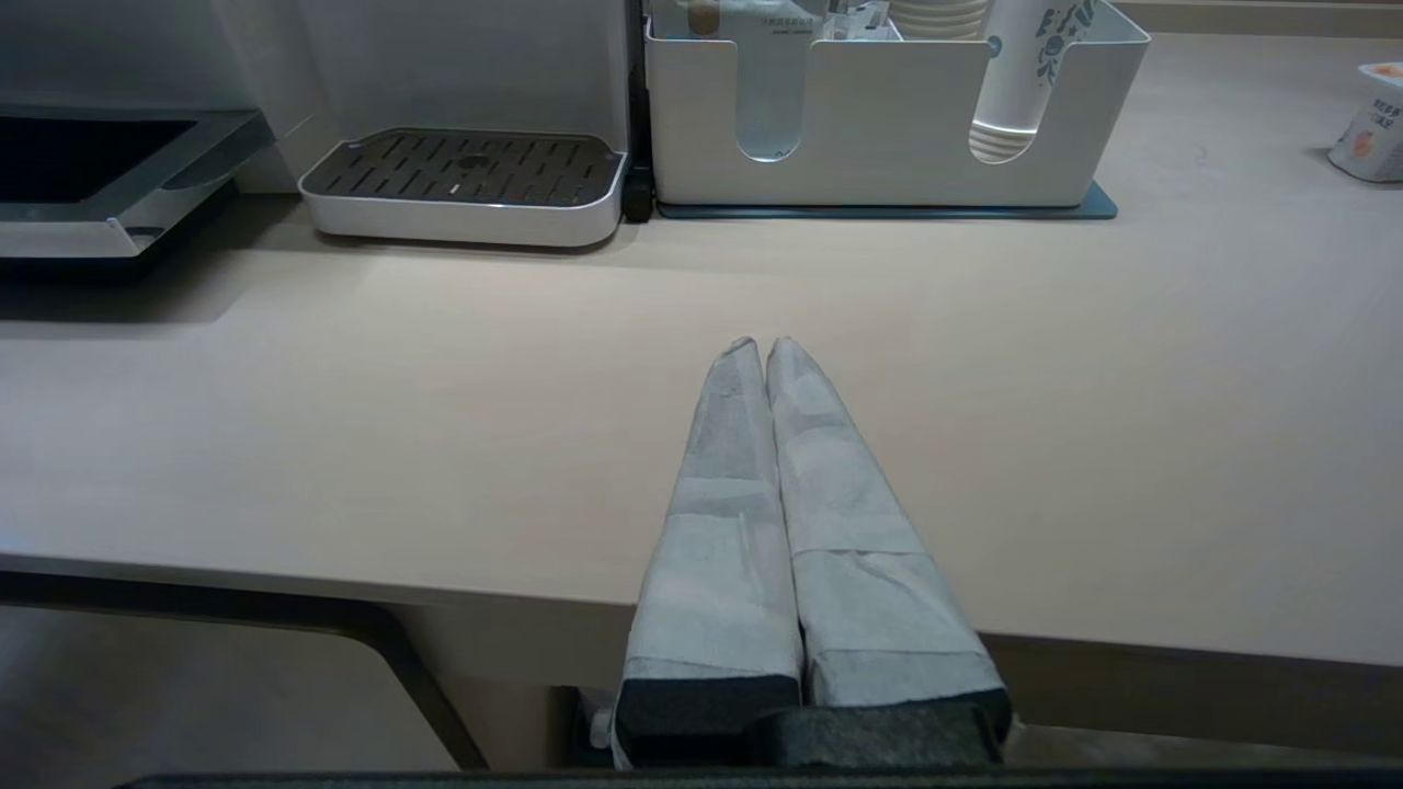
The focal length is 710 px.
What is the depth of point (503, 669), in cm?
31.9
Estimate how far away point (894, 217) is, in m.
0.457
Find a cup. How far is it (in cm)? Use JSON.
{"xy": [1021, 67], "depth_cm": 40.6}
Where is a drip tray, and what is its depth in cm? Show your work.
Position in the image: (435, 184)
Endpoints: (303, 179), (617, 192)
Span in the image = √((617 − 303)² + (192 − 179)²) = 314 px
Physical span ≈ 19.1 cm
Distance = focal length × physical span / span in the image = 710 × 19.1 / 314 = 43.2 cm
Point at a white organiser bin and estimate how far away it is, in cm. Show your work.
Position in the image: (883, 155)
Endpoints: (897, 42), (907, 205)
Span in the image = √((907 − 897)² + (205 − 42)²) = 163 px
Physical span ≈ 9.9 cm
Distance = focal length × physical span / span in the image = 710 × 9.9 / 163 = 43.1 cm
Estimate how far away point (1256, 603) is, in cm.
26.3
